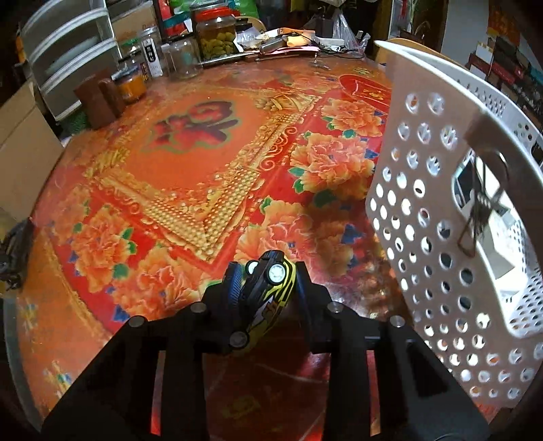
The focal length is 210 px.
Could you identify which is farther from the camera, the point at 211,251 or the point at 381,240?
the point at 211,251

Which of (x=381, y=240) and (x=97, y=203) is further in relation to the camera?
(x=97, y=203)

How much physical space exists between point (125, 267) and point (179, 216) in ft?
0.235

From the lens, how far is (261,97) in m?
0.284

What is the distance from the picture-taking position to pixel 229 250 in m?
0.158

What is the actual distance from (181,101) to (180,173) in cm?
19.0

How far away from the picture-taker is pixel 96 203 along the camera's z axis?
197mm

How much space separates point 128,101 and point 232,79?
24.1cm

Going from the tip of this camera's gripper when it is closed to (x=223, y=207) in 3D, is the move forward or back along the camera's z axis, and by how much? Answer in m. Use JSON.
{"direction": "forward", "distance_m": 0.049}

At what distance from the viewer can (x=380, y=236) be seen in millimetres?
133

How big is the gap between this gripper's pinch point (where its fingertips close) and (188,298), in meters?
0.063

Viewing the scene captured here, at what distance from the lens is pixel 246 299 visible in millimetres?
102

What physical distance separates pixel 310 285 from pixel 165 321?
0.229 feet

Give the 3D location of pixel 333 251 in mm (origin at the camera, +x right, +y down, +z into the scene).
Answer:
(53, 28, 151)

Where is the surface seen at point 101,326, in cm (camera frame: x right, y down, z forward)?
(-14.6, 10.1, 12.3)

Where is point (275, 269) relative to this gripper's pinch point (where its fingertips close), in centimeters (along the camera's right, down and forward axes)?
(0.7, -0.5, -2.1)

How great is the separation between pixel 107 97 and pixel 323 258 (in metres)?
0.460

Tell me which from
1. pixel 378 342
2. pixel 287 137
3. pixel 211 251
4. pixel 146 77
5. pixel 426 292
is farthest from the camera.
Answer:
pixel 146 77

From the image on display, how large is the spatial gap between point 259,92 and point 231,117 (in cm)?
8.5

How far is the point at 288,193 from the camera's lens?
18.2 cm

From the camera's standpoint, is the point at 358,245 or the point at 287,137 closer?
the point at 358,245

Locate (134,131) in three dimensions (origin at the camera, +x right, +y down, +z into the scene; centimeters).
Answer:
(-21.4, -13.7, 27.4)

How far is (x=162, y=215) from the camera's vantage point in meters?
0.180

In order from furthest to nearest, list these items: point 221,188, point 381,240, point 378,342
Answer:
1. point 221,188
2. point 381,240
3. point 378,342

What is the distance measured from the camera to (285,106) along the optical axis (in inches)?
10.43

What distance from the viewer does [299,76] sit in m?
0.330

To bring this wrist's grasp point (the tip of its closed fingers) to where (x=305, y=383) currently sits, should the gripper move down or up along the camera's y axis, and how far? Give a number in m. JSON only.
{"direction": "down", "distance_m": 0.076}
